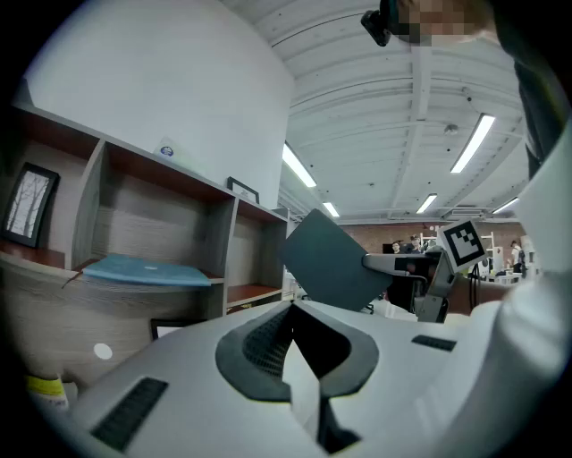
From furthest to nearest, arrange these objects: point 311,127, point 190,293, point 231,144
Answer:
point 311,127 → point 231,144 → point 190,293

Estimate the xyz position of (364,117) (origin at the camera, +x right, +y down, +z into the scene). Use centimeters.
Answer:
(99.1, -150.5, 131.5)

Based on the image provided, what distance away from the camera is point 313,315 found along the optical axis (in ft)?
0.268

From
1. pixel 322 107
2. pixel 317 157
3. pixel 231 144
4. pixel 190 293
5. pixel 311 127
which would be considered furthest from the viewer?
pixel 317 157

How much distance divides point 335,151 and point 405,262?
2.441m

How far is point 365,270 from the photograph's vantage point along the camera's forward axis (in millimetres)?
212

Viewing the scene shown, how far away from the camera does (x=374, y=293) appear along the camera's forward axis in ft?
0.647

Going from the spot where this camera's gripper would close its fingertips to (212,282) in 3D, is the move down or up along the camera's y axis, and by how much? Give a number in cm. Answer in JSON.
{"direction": "down", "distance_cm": 5.8}

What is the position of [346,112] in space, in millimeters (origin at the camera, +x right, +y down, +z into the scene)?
(735, -1531, 1306)

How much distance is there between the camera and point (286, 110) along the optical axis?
2.658 ft

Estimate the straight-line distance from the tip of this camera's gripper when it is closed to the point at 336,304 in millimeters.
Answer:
150

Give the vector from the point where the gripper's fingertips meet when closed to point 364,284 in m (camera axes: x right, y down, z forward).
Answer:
(0.123, 0.038, 0.097)

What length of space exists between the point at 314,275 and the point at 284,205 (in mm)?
4216

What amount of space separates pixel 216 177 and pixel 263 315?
463mm

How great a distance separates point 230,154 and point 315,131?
1.835 m

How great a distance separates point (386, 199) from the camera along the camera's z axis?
324.6 cm

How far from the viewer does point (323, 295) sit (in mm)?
225

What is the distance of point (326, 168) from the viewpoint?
8.278 ft

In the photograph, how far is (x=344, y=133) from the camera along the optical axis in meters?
1.637

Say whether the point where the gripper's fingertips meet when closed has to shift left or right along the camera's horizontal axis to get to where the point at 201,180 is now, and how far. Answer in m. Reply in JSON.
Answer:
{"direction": "left", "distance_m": 0.193}

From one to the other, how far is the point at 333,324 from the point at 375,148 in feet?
8.620

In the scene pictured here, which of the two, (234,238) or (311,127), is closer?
(234,238)

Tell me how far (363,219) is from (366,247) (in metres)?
1.023

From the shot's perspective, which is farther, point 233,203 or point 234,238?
point 234,238

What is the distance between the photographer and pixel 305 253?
0.854 ft

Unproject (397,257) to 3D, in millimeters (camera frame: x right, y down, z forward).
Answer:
(165, 38, 172)

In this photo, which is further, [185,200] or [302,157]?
[302,157]
